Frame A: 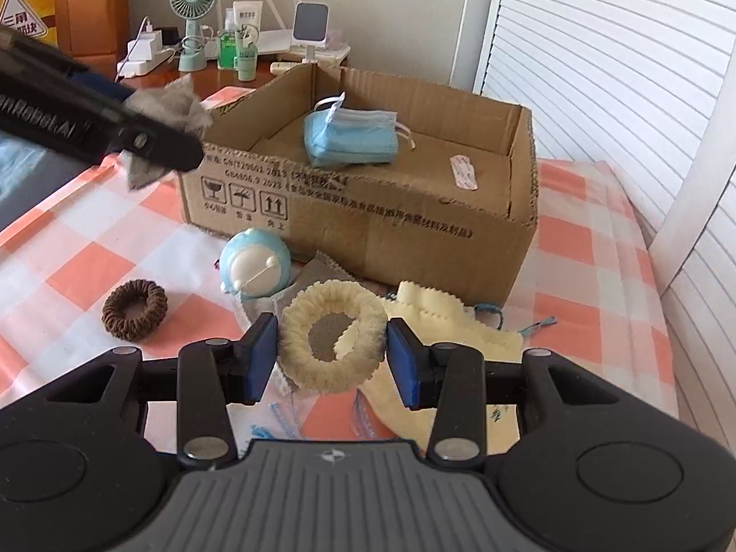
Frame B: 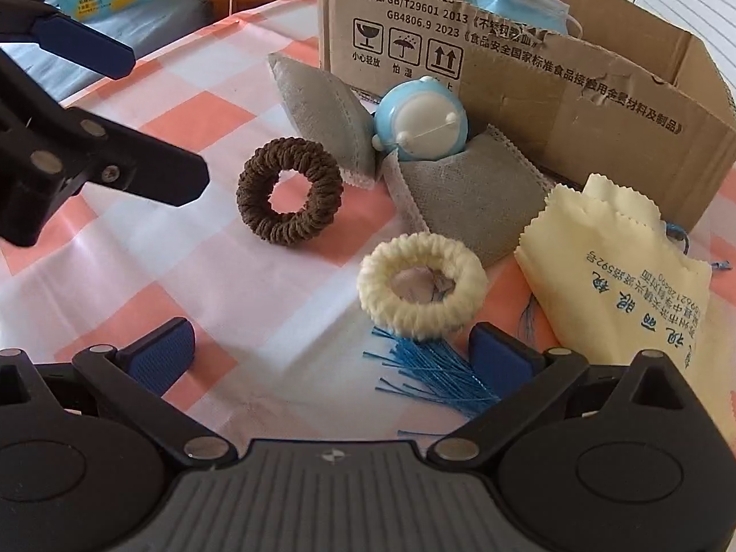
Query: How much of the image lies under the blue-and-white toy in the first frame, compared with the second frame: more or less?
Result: less
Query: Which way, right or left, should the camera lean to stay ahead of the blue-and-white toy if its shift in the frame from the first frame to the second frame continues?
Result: right
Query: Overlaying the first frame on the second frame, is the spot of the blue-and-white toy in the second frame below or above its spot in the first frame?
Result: above
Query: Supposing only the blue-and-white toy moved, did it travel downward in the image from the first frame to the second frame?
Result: no
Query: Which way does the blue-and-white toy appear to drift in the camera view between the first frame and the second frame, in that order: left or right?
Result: right
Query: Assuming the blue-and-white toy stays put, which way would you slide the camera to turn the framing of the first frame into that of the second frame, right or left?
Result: left
